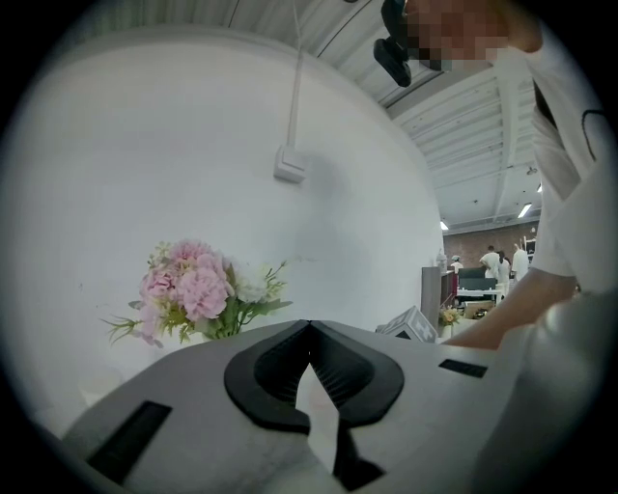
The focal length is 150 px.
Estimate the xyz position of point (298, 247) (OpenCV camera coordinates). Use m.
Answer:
(-0.032, 0.001, 0.402)

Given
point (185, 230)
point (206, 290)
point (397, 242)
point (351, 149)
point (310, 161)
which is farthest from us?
point (397, 242)

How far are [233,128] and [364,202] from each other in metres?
0.55

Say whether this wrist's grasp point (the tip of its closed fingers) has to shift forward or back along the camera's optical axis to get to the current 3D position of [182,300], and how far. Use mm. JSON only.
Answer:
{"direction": "back", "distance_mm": 26}

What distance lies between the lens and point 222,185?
309 millimetres

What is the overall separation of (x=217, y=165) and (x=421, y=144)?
8.008 feet

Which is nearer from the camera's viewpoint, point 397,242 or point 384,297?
point 384,297

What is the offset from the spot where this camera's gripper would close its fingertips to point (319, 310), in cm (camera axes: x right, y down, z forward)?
(1.9, 13.6, 30.5)

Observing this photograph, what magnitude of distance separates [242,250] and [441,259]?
4.805ft

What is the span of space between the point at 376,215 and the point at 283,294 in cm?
52.7

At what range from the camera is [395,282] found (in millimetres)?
667

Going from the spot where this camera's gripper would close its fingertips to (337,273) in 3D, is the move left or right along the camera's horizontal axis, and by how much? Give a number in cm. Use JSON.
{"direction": "right", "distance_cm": 8.1}

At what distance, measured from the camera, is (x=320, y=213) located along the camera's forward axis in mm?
454

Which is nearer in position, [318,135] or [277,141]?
[277,141]

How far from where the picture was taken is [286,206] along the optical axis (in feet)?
1.29

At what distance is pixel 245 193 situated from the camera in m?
0.34

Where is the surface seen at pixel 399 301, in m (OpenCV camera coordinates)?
(0.474, 0.290, 0.680)

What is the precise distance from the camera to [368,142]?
0.70 metres

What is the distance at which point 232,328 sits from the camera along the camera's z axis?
0.16 metres

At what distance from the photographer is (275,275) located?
1.181 feet

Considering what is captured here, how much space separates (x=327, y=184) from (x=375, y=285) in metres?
0.44

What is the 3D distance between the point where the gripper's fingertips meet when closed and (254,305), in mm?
109

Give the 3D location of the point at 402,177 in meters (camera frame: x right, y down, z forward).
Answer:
(0.666, -0.511, 0.895)

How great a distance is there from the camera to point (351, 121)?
65.0 centimetres

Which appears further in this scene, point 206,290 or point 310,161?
point 310,161

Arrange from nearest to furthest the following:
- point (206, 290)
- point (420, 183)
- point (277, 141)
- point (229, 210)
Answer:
point (206, 290), point (229, 210), point (277, 141), point (420, 183)

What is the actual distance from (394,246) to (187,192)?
842mm
